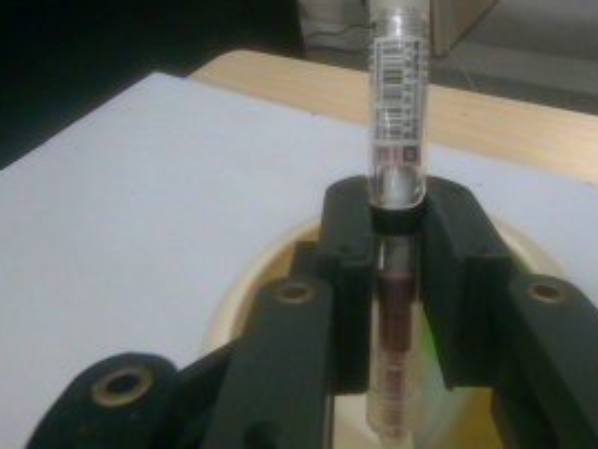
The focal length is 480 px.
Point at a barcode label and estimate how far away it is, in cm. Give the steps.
Location: (399, 54)
Endpoints: (399, 38), (399, 162)
Size in the image = 162 - 38 = 124 px
True size: about 2.0 cm
Depth = focal length * true size / size in the image = 480 * 2.0 / 124 = 7.7 cm
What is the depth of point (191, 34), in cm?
90.7
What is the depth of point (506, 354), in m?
0.070
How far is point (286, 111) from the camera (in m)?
0.380
